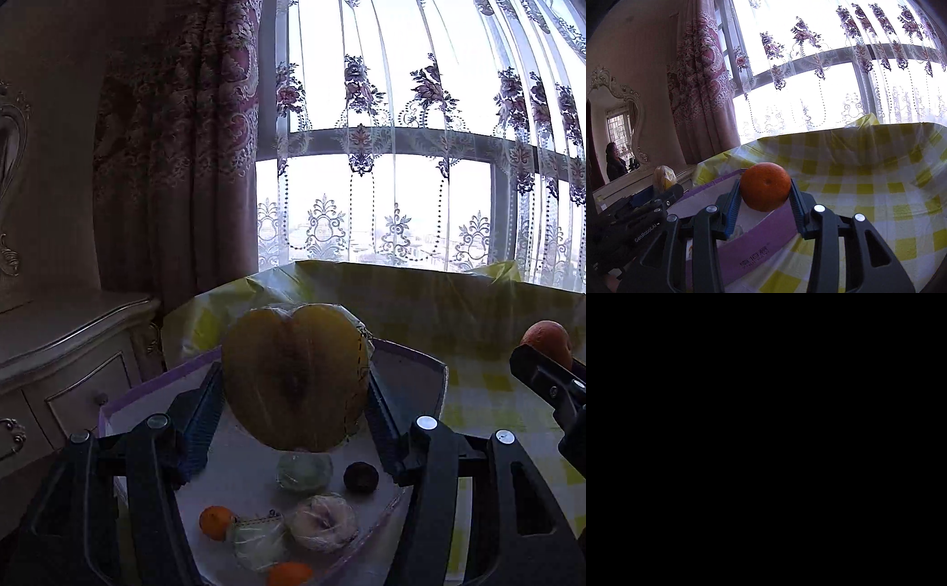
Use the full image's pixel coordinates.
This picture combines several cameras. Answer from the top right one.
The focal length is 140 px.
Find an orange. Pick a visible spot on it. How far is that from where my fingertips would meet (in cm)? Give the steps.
Where the fingertips would meet: at (767, 186), depth ≈ 12.9 cm
Orange: at (765, 186), depth ≈ 9.9 cm
Ahead = object depth − fingertip depth = 9.9 − 12.9 = -3.0 cm
Right of the fingertips ≈ -0.1 cm
Down from the fingertips ≈ -0.8 cm
Straight-line distance = √(ahead² + right² + down²) = √((-3.0)² + (-0.1)² + (-0.8)²) = 3.1 cm
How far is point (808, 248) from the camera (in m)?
0.226
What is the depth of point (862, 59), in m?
0.370
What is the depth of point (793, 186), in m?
0.106
